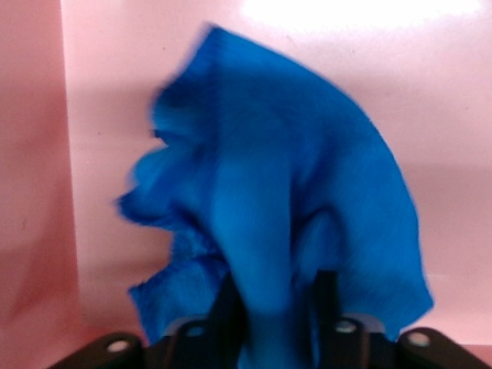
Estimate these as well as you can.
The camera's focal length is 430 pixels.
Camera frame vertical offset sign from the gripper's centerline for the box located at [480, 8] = Up.
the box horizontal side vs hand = Right.
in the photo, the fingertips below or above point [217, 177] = Below.
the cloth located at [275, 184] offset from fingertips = 0.1 centimetres left, 4.4 centimetres up, 0.4 centimetres back.
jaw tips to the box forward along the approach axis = 6.7 centimetres.
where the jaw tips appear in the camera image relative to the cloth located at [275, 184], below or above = Below.
